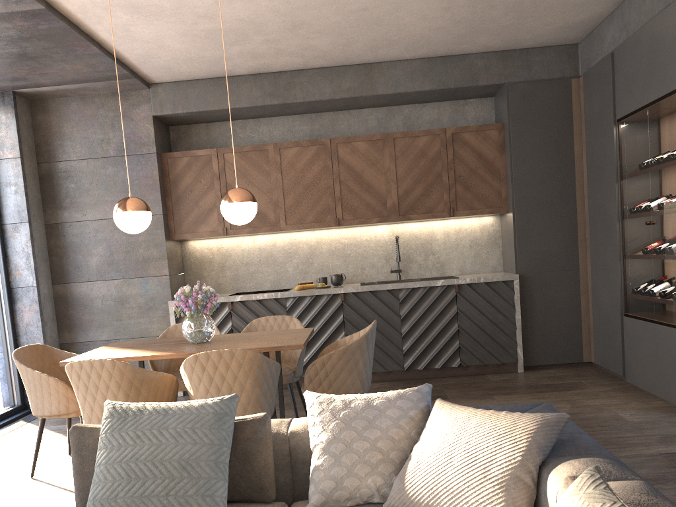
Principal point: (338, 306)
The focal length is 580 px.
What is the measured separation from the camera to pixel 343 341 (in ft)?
13.1

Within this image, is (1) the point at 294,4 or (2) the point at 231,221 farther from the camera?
(1) the point at 294,4

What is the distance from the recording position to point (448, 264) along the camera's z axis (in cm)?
615

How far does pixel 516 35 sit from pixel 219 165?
2992 mm

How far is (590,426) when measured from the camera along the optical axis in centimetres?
389

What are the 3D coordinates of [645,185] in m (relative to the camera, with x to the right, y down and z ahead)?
(2.33, -0.92, 4.43)

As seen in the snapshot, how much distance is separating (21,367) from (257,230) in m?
2.74

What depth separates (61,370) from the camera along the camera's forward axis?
4.07 m

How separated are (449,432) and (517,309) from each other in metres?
3.85

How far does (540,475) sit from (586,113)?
454cm

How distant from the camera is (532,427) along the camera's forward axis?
187 centimetres

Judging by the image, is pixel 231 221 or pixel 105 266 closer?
pixel 231 221

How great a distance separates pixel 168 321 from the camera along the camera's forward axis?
5.83 metres

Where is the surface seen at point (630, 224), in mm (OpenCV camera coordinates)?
(2368, -666, 4726)

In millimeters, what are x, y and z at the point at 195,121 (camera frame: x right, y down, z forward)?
(-1477, -1914, 6025)

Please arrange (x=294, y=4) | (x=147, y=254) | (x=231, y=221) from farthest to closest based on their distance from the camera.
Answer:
(x=147, y=254) > (x=294, y=4) > (x=231, y=221)

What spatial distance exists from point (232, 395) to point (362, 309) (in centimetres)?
353

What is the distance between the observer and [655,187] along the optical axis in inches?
169

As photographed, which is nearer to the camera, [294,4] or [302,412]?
[294,4]

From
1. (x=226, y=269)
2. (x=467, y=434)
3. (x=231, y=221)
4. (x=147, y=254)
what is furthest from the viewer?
(x=226, y=269)

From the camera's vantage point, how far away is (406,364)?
5691 mm

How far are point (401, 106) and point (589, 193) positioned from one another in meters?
2.06

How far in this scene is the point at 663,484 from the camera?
9.57ft
